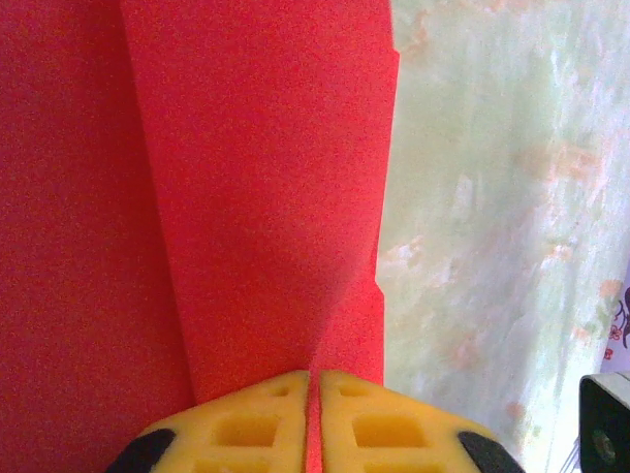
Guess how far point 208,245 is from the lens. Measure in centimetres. I'd say 7 centimetres.
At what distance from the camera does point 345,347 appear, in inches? It's 4 inches away.
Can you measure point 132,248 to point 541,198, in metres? I'd say 0.20 metres.
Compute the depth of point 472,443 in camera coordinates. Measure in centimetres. Close to 6 centimetres.
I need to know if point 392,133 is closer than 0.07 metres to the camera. nope
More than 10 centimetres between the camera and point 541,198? yep
